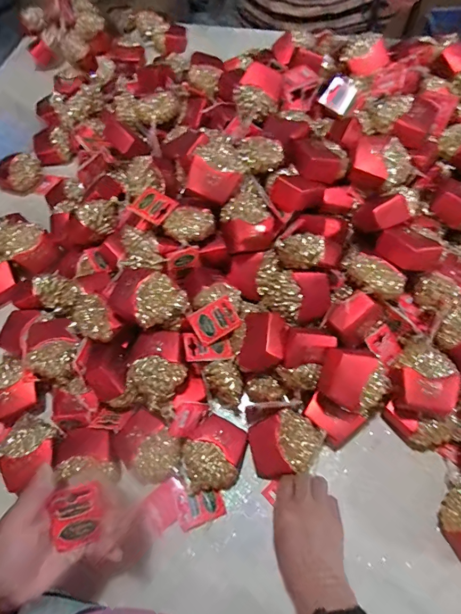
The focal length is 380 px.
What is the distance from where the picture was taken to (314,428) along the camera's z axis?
0.473m

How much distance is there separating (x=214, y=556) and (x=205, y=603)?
47 millimetres

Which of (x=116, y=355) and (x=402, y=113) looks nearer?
(x=116, y=355)

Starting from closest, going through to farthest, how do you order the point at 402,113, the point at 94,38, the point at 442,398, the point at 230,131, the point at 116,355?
1. the point at 442,398
2. the point at 116,355
3. the point at 402,113
4. the point at 230,131
5. the point at 94,38

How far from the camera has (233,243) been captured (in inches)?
20.62

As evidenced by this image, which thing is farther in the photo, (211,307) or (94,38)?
(94,38)

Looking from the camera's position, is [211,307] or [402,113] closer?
[211,307]

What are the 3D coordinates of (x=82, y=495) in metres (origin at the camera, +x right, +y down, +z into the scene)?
(-0.135, 0.171, 0.342)

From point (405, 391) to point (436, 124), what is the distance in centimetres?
41.8

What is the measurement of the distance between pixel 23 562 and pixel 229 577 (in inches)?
9.98

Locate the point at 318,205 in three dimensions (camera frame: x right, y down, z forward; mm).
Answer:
(134, -154, 575)

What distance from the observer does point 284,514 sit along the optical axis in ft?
1.406

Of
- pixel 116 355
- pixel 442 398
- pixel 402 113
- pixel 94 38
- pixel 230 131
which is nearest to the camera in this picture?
pixel 442 398

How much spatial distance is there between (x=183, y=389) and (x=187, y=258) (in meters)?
0.186

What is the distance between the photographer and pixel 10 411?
1.713 ft

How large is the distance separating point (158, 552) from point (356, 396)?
31.1cm

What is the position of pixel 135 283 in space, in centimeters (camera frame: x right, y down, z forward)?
(-12.4, -3.0, 49.4)

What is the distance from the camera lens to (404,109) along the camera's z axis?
1.856 ft

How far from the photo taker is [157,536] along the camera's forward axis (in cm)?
47.4

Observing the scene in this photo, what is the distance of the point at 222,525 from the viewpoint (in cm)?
48.1

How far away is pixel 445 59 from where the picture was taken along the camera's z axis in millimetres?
621

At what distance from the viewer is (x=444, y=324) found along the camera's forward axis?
1.624 feet

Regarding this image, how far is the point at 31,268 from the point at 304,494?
543mm
